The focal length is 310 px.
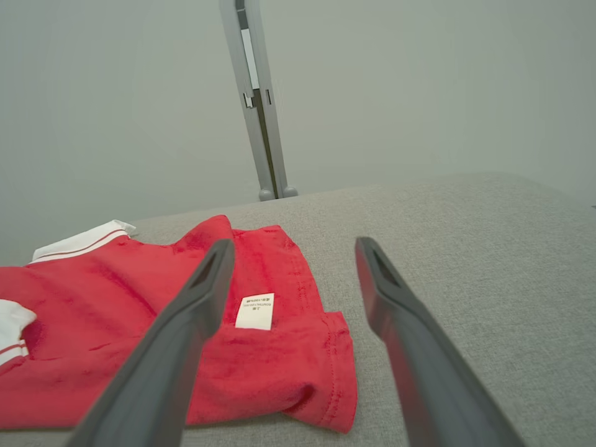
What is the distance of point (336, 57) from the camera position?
723 mm

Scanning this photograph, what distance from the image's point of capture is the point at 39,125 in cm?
76.8

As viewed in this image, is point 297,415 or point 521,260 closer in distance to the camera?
point 297,415

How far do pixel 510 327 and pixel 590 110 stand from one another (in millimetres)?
861

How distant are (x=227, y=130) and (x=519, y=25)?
0.722 meters

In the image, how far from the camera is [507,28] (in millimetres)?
691

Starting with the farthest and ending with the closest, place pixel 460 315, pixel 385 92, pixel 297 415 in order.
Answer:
pixel 385 92 > pixel 460 315 > pixel 297 415

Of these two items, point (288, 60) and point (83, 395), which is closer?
point (83, 395)

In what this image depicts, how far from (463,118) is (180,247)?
2.498 feet

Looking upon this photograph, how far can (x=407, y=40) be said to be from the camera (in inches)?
27.76

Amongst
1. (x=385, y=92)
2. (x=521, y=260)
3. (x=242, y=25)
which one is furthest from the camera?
(x=385, y=92)

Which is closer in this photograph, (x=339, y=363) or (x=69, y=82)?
(x=339, y=363)

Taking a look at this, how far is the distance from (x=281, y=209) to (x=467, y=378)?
16.07 inches

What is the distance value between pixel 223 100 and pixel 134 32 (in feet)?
0.823

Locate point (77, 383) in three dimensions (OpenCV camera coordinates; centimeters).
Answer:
(-16.6, 12.1, 21.9)

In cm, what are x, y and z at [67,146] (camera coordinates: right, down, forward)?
(-62.8, -21.1, 79.9)

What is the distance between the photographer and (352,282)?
0.296 meters

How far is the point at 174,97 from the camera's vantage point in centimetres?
75.8

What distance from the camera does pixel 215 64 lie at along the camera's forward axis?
728mm

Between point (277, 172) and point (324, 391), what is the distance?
719 mm

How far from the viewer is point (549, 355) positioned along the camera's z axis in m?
0.216

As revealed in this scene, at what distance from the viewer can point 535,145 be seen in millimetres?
818

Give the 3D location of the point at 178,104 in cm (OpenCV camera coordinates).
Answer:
(-30.4, -30.3, 76.6)
